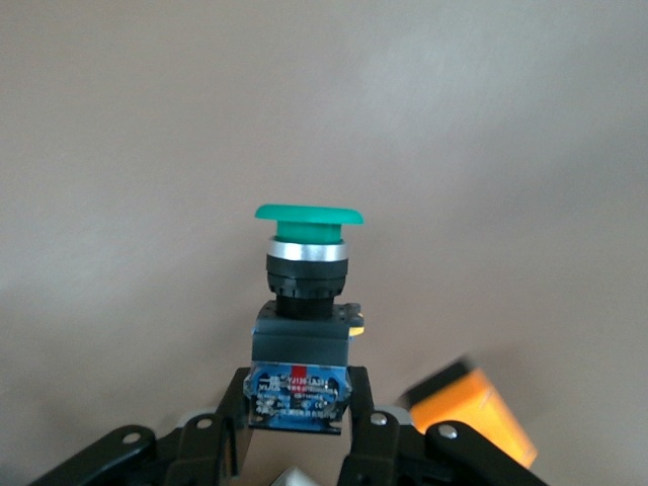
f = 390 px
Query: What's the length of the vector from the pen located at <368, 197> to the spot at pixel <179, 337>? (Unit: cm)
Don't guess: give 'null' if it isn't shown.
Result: null
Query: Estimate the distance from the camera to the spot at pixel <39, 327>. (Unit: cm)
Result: around 37.8 centimeters
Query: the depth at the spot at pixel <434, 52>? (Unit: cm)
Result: around 32.3 centimeters
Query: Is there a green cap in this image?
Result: yes
